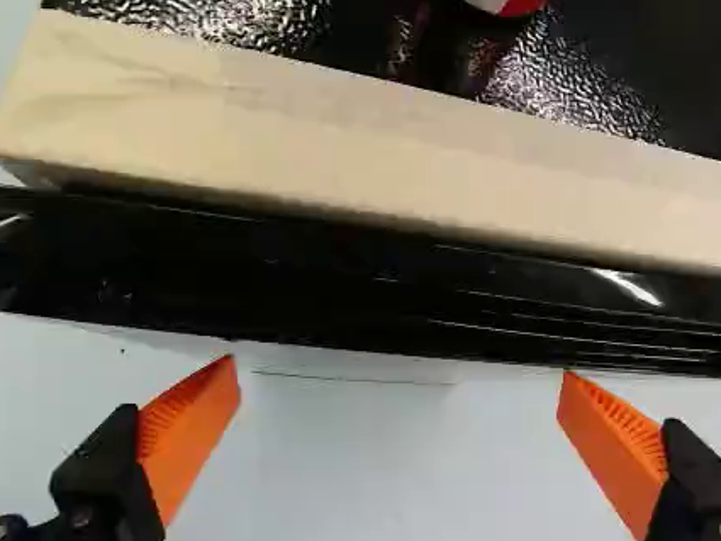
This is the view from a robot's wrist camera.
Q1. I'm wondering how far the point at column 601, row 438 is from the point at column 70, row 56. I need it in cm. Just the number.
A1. 22.9

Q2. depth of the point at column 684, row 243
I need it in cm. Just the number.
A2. 15.6

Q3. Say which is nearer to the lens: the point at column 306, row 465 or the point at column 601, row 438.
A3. point at column 601, row 438

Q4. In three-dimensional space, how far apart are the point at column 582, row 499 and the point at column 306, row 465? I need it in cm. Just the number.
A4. 67.4

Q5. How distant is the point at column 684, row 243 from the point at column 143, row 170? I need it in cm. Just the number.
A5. 20.5

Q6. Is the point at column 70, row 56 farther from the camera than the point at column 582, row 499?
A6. no

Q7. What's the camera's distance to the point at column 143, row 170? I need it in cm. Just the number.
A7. 14.0

